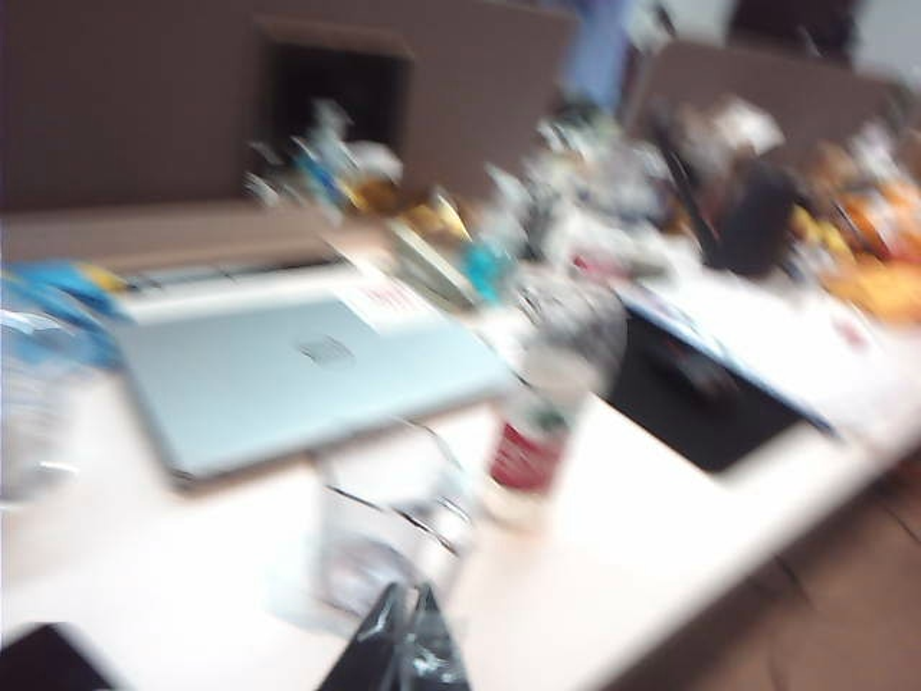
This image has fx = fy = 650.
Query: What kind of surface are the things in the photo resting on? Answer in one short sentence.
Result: They are resting on a light-coloured desk.
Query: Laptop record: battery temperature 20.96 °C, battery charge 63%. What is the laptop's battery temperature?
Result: 20.96 °C
Query: I need to center on the bottle at (x=546, y=405). Shift left or right?
Result: right
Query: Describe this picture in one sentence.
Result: A motion-blurred view of a cluttered workspace, with a silver laptop, a clear container with a red and green label, a black mat and many small items, and dark gripper tips at the bottom edge.
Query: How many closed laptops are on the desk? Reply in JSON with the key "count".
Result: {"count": 1}
Query: Range to the bottle at (x=546, y=405) in cm?
Result: about 43.4cm
Query: Fingertips to the spot at (x=380, y=533): how far in cm?
Result: about 27.1cm
